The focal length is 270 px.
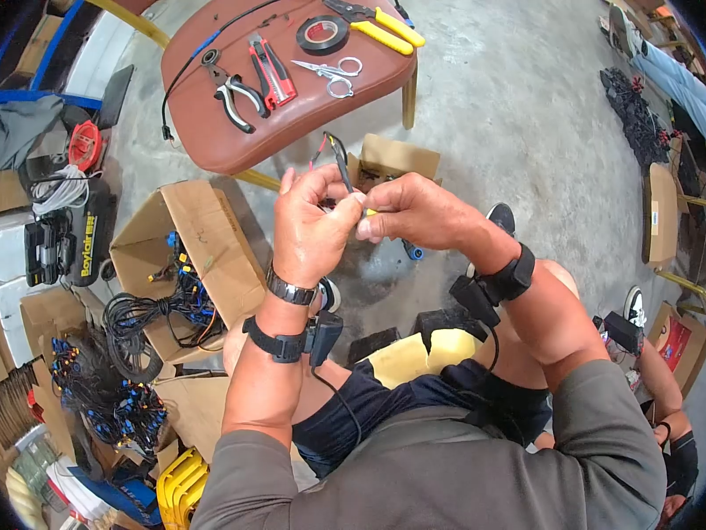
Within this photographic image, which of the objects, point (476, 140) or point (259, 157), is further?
point (476, 140)

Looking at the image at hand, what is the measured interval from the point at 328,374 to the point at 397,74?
0.458 m

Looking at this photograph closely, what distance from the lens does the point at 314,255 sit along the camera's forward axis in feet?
0.822

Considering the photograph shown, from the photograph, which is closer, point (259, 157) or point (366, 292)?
point (259, 157)

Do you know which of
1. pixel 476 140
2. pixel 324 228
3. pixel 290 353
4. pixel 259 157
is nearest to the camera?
pixel 324 228

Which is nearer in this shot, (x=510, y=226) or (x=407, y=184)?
(x=407, y=184)

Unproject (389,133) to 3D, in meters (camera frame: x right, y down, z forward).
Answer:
(0.102, -0.370, 0.698)

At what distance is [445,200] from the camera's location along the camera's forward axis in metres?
0.255

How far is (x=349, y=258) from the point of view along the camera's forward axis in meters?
0.788

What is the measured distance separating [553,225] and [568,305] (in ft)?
2.182

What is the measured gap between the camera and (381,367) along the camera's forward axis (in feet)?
1.846

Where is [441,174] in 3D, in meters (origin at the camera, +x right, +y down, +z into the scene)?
(0.250, -0.256, 0.711)

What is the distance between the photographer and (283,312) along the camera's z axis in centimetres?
26.8

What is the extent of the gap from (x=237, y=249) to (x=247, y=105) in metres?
0.406

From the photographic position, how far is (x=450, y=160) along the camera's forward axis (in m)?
0.701

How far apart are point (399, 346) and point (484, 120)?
2.229 ft

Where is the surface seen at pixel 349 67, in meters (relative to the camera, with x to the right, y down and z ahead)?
(-0.003, -0.250, 0.276)

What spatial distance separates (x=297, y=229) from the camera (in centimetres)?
24.1

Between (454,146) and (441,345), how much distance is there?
1.784ft

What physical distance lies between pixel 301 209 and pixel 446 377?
41.9cm

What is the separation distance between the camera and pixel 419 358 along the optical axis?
536mm

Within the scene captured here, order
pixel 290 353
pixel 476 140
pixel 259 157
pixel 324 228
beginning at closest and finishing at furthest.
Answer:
pixel 324 228, pixel 290 353, pixel 259 157, pixel 476 140

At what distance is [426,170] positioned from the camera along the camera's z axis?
0.629 metres
